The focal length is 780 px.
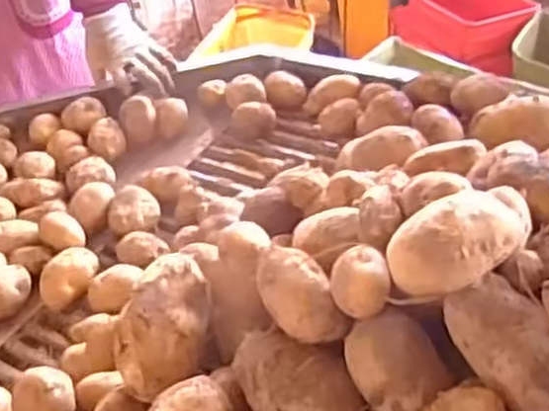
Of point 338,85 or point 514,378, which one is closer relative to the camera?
point 514,378

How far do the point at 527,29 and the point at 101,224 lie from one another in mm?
917

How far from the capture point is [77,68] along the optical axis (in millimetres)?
1346

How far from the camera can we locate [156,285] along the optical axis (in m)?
0.66

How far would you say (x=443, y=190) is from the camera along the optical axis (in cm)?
57.7

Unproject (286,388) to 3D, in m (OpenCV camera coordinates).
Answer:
(0.009, 0.132, 0.560)

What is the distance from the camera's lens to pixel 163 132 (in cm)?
112.1

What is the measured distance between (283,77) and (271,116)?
0.08m

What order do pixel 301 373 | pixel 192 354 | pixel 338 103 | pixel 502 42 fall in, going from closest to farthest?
1. pixel 301 373
2. pixel 192 354
3. pixel 338 103
4. pixel 502 42

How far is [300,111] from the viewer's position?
1.11m

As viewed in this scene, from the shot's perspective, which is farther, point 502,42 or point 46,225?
point 502,42

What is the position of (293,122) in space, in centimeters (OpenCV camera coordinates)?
(2.7, -12.1, 112.1)

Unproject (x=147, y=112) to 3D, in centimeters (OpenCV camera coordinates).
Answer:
(-18.1, -13.4, 111.0)

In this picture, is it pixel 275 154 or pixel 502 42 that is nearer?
pixel 275 154

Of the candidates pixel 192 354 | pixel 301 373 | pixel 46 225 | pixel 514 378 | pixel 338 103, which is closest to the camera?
pixel 514 378

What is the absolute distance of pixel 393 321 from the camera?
55.5 cm

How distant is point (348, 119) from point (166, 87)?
0.30 m

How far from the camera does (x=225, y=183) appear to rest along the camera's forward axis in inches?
41.51

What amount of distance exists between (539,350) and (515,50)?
1.08 metres

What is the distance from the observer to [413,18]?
5.264 ft

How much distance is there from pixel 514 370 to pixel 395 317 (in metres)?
0.10

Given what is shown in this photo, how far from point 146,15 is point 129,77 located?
1.30 meters

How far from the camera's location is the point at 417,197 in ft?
1.93
